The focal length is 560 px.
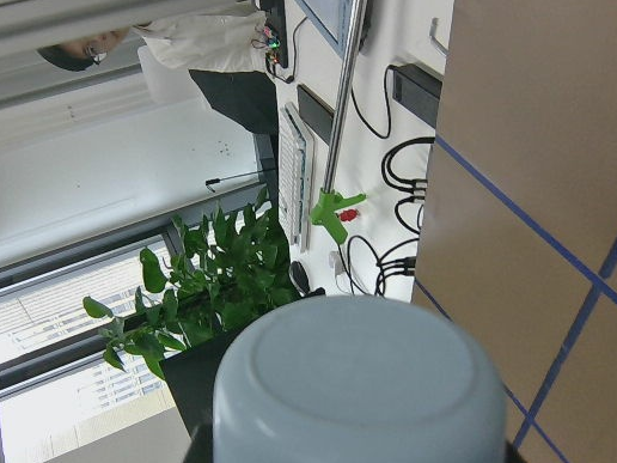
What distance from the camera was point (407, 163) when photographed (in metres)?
0.854

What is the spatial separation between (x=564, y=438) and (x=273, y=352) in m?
0.584

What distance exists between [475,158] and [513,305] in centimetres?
16.4

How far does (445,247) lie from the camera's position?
686mm

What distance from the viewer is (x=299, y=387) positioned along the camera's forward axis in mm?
109

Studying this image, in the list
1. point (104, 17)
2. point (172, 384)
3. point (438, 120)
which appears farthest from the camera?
point (172, 384)

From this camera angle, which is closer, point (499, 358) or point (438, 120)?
point (438, 120)

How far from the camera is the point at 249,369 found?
113 millimetres

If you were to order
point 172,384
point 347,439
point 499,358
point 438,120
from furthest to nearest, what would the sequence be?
point 172,384, point 499,358, point 438,120, point 347,439

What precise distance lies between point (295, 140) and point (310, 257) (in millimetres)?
415

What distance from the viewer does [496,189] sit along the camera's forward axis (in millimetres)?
559

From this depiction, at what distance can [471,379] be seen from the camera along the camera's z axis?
0.363 feet

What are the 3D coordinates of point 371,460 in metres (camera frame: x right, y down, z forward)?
(0.011, 0.040, 0.097)

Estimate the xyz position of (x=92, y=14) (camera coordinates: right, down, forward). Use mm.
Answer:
(-139, -140, 361)

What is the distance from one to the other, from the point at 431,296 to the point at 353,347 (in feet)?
2.188

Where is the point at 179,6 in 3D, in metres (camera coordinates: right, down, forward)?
(-0.088, -0.154, 0.384)

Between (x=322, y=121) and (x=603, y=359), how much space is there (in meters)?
0.715

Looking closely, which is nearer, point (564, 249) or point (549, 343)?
point (564, 249)

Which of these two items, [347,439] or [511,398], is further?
[511,398]

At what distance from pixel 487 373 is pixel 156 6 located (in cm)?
34.7

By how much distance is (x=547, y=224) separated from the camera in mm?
507

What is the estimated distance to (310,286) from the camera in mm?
1623

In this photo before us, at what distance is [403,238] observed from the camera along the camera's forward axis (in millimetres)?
957
